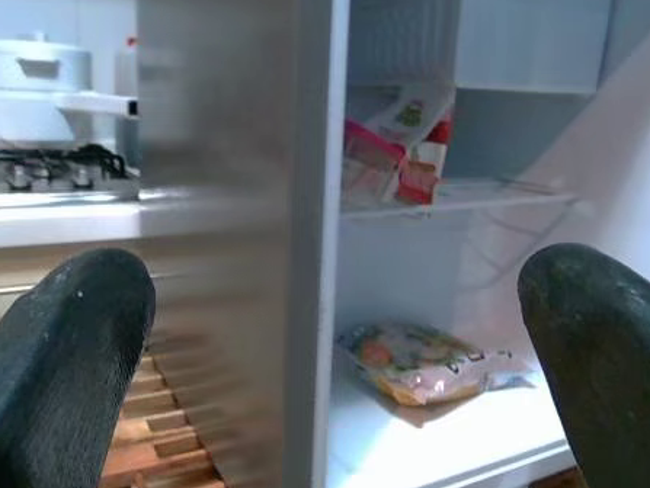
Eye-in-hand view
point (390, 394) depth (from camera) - 21.6 in
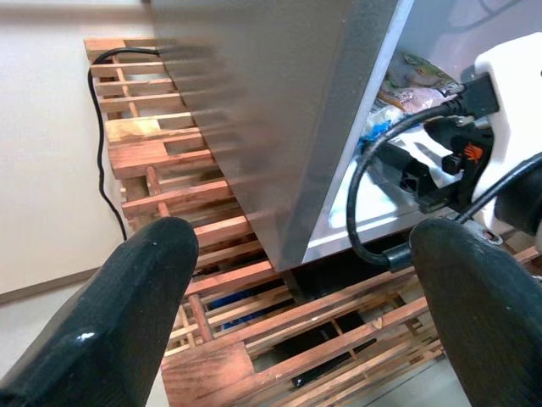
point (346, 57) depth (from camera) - 5.3 in
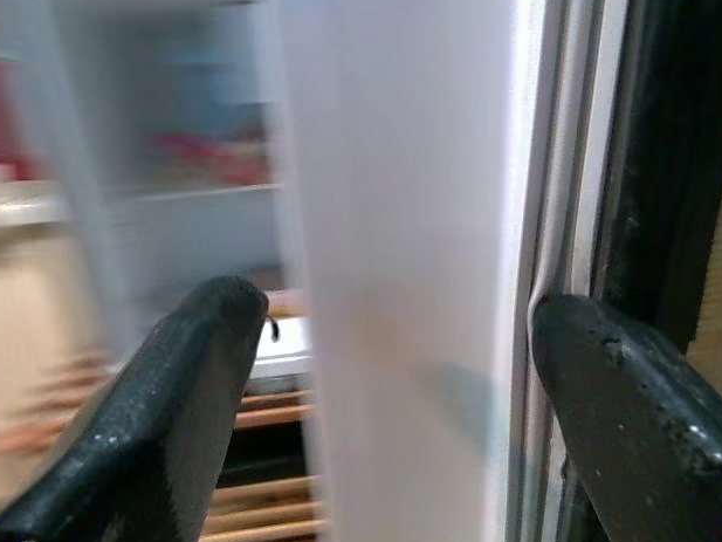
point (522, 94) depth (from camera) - 3.4 in
